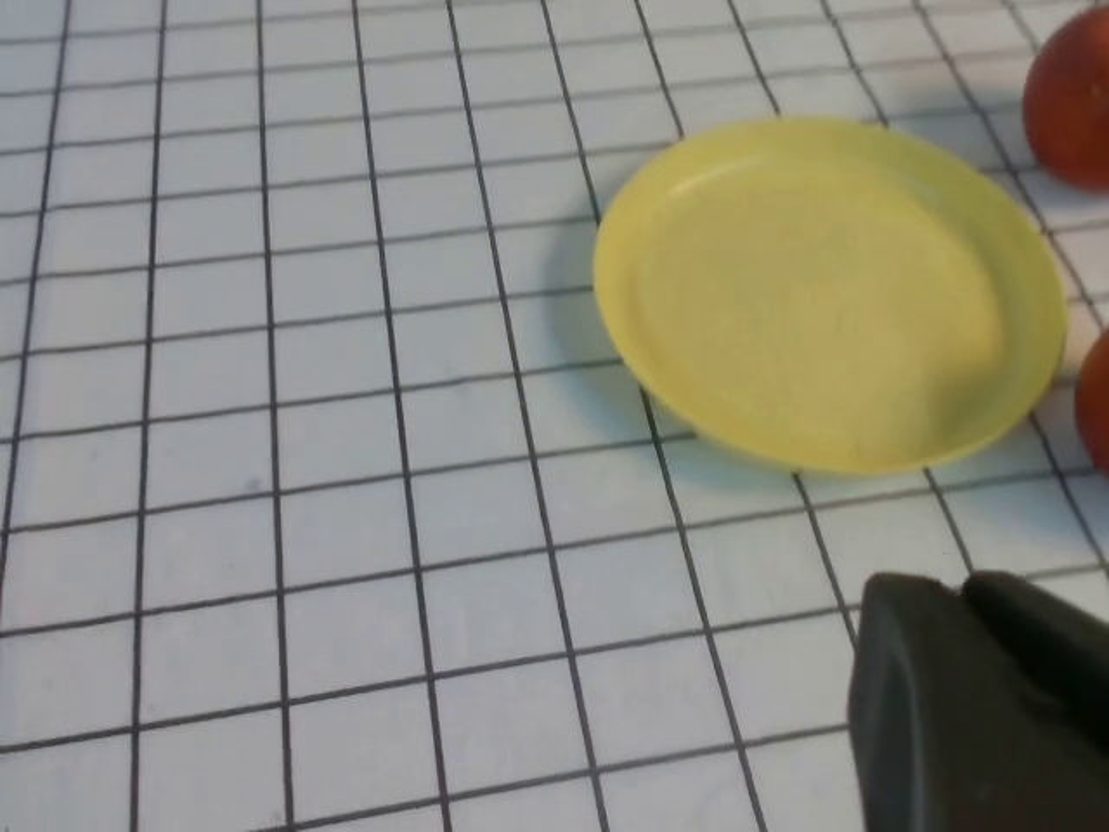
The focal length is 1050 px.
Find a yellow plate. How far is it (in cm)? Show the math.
Location: (829, 286)
Opposite edges: (595, 280), (1066, 310)
Apparent size = √((1066 - 595)² + (310 - 280)²) = 472 px
Actual size ≈ 18.6 cm
Depth = focal length × actual size / apparent size = 1050 × 18.6 / 472 = 41.4 cm
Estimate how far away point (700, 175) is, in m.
0.47
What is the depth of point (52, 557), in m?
0.38
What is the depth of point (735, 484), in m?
0.40
